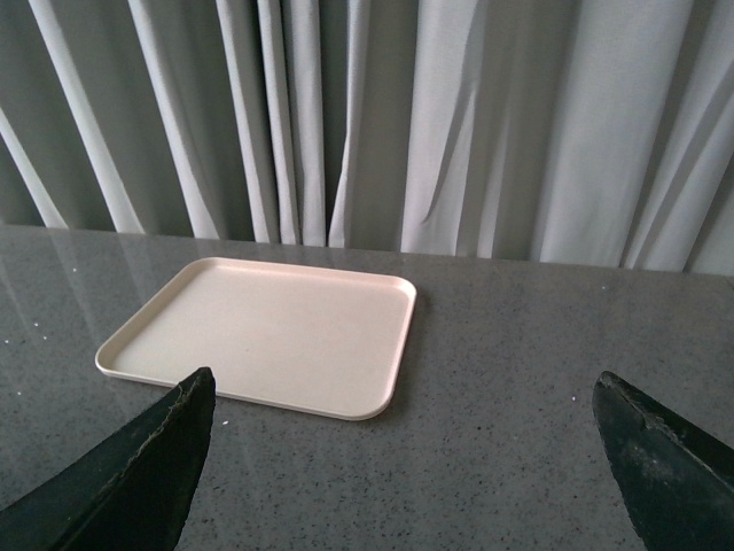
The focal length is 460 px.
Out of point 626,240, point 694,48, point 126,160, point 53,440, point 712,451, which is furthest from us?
point 126,160

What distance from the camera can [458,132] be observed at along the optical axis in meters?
0.51

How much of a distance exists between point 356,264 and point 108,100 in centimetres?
39.9

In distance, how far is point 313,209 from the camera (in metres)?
0.64

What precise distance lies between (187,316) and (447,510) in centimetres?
35.7

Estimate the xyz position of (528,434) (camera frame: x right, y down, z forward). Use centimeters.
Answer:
(13.4, 12.8, 37.9)

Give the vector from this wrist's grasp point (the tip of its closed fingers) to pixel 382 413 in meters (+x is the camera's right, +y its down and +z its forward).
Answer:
(0.005, 0.094, 0.301)

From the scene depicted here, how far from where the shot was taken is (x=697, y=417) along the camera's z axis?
390mm

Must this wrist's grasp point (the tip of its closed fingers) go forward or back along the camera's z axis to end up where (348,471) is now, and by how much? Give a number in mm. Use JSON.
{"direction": "forward", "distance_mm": 253}

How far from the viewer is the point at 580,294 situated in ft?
1.81

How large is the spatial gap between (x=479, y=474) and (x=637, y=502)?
0.29 metres

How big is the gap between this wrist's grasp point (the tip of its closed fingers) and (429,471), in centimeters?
28.3

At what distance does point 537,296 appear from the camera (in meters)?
0.55

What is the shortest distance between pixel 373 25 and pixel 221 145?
26.7cm

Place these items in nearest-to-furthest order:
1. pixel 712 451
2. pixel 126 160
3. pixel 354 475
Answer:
1. pixel 712 451
2. pixel 354 475
3. pixel 126 160

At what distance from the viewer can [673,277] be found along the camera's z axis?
0.58m

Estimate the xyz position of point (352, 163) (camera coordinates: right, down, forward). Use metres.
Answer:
(-0.019, -0.149, 0.579)

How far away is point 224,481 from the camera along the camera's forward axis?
0.35m

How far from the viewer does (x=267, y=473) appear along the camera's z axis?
352 mm

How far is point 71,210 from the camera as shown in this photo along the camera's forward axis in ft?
2.40

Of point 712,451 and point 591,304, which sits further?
point 591,304

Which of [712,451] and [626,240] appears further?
[626,240]

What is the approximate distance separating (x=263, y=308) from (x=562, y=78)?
0.43 meters

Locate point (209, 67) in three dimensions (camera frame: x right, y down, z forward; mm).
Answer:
(-201, -272, 577)

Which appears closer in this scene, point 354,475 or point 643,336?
point 354,475

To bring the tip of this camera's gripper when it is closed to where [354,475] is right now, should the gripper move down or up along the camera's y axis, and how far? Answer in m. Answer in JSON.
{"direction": "down", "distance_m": 0.127}

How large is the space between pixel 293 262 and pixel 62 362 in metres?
0.29
